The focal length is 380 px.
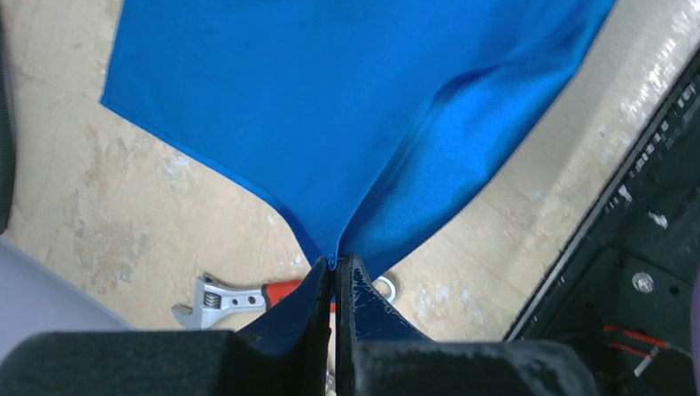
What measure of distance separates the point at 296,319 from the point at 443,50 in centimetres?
26.2

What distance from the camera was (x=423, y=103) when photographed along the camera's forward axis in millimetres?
303

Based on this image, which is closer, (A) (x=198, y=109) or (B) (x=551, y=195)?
(B) (x=551, y=195)

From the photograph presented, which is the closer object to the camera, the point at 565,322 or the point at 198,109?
the point at 565,322

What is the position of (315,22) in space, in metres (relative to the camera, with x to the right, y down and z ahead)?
(-0.029, -0.147, 0.319)

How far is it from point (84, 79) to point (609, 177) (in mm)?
510

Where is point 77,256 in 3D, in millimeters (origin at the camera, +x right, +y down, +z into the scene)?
(-332, 71, 469)

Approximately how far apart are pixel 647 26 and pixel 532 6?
0.078 m

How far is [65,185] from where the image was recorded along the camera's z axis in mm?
452

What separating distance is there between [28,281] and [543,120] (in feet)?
2.102

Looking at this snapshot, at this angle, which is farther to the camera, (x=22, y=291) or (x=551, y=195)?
(x=22, y=291)

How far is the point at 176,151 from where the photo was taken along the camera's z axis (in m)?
0.394

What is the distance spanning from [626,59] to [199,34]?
35.4 centimetres

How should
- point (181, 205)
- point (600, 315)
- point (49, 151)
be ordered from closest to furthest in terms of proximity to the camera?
point (600, 315), point (181, 205), point (49, 151)

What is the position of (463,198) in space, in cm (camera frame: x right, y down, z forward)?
(9.1, 0.0, 30.2)

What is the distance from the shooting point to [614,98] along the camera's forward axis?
0.878ft

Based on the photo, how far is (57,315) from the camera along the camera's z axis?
1.606 feet

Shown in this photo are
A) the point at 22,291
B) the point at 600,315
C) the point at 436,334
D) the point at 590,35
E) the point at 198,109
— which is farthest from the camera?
the point at 22,291

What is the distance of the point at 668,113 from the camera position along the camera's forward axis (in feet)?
0.846

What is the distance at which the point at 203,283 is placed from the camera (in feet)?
1.315

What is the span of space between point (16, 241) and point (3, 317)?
0.311ft

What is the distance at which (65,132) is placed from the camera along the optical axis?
43.6 centimetres

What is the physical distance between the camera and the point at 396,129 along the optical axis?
0.318 m
